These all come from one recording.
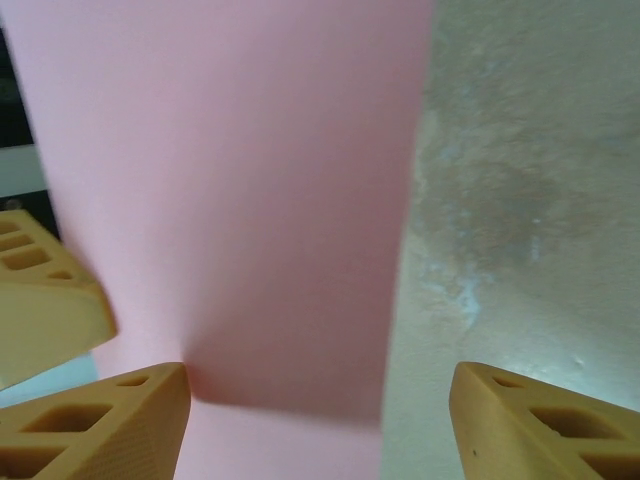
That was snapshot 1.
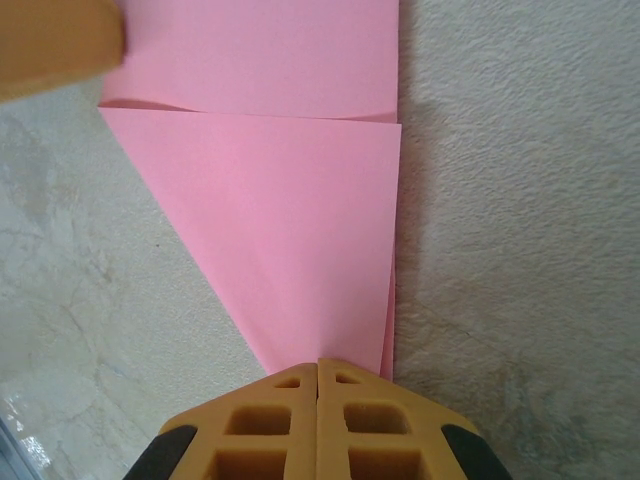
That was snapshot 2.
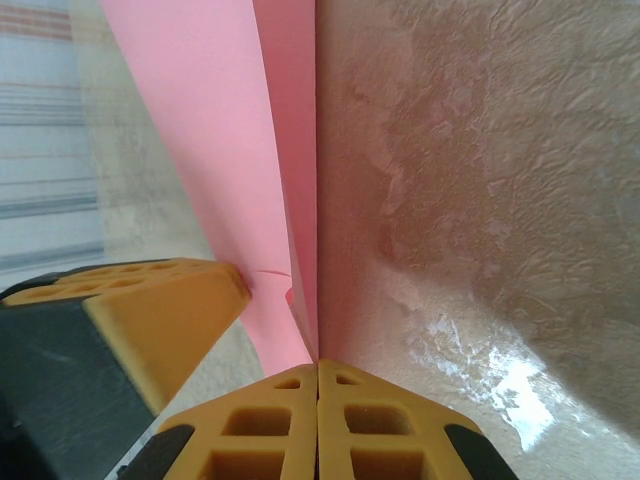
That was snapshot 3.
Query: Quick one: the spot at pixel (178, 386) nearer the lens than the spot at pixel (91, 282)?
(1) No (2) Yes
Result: 2
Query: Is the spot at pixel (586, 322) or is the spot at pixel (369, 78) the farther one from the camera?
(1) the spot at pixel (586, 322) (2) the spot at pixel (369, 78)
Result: 2
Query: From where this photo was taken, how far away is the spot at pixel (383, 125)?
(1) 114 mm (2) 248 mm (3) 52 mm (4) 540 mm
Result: 1
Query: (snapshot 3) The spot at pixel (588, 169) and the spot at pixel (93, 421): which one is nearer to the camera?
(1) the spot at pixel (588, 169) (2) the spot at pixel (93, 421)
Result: 1
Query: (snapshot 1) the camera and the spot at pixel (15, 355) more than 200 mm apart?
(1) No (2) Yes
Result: 1
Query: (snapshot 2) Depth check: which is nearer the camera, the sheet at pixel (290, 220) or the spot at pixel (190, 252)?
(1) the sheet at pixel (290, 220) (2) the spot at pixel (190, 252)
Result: 1
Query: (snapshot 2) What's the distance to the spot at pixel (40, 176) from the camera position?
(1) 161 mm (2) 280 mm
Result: 1
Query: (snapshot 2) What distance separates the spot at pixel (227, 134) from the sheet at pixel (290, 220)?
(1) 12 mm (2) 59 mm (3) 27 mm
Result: 3
